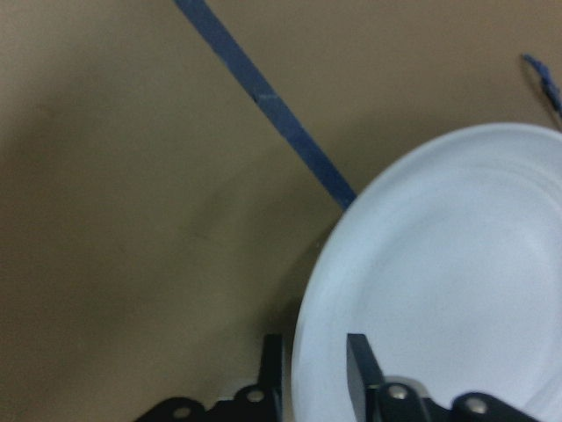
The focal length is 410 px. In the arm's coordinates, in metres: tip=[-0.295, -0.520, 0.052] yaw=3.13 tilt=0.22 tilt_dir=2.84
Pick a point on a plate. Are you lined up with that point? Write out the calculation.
Plate: pixel (440, 265)
Going straight down, the gripper lands at: (302, 337)
Offset right in the picture: about 0.074 m
Offset up in the picture: about 0.023 m
Picture right, in the arm's axes = (cos(yaw), sin(yaw)) = (cos(3.13), sin(3.13)) = (-1.000, 0.012)
Picture up, in the arm's axes = (-sin(yaw), cos(yaw)) = (-0.012, -1.000)
Move = offset right * picture right + offset up * picture up = 0.074 * (-1.000, 0.012) + 0.023 * (-0.012, -1.000) = (-0.074, -0.022) m
New position = tip + move = (-0.295, -0.520) + (-0.074, -0.022) = (-0.369, -0.542) m
Distance to move = sqrt((-0.074)^2 + (-0.022)^2) = 0.077 m
Lined up (within 0.02 m)? 0.077 >= 0.02, so no
